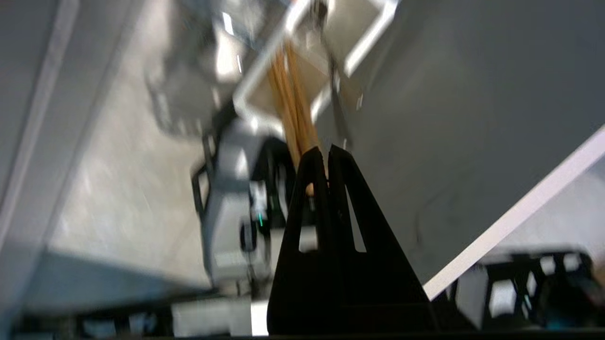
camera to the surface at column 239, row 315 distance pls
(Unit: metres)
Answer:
0.395 m
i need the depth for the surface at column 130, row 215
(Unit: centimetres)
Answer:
101.4 cm
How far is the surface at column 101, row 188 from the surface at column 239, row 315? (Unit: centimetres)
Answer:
78.6 cm
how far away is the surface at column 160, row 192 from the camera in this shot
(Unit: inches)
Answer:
39.0 in
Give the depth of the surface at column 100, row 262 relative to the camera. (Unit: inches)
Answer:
43.2 in
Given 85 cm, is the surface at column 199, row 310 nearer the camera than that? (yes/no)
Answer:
yes
